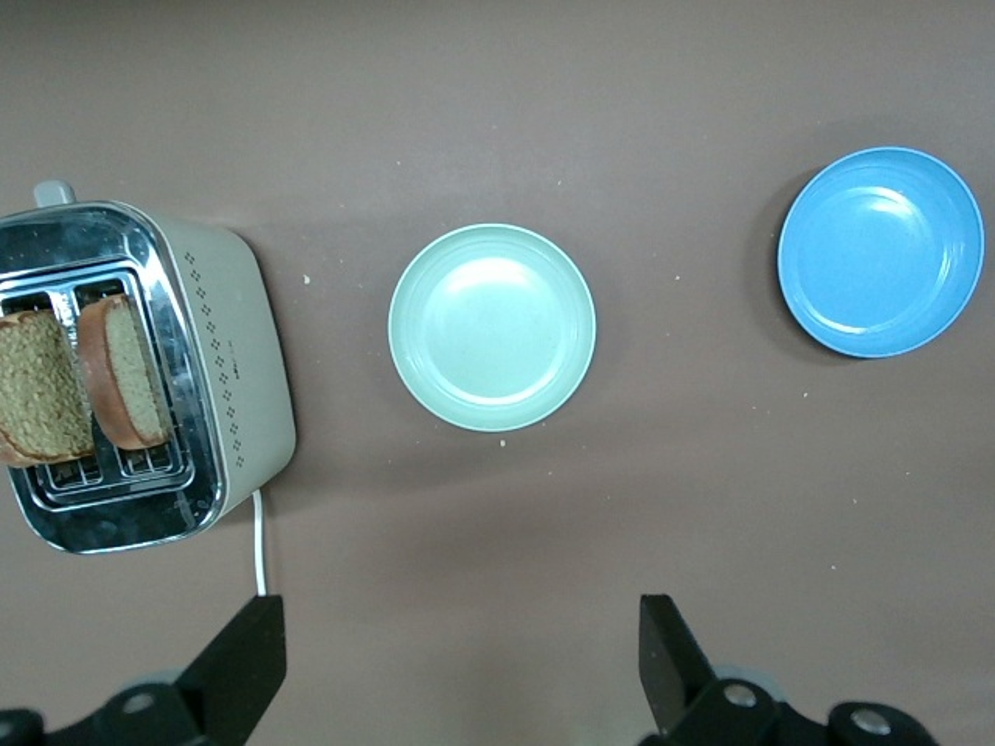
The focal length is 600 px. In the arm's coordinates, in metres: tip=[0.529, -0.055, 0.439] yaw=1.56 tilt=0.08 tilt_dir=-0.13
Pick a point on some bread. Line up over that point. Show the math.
Bread: pixel (120, 373)
Where the gripper would land: (496, 370)
Gap right in the picture ≈ -0.240 m
Gap up in the picture ≈ 0.032 m
Picture right, in the arm's axes = (cos(yaw), sin(yaw)) = (cos(1.56), sin(1.56)) = (0.011, 1.000)
Picture up, in the arm's axes = (-sin(yaw), cos(yaw)) = (-1.000, 0.011)
Move = gap right × picture right + gap up × picture up = -0.240 × (0.011, 1.000) + 0.032 × (-1.000, 0.011) = (-0.035, -0.240) m
Goal = tip + move = (0.529, -0.055) + (-0.035, -0.240) = (0.494, -0.295) m
Distance to move = √((-0.035)² + (-0.240)²) = 0.243 m
Already lined up (within 0.02 m)? 0.243 ≥ 0.02, so no
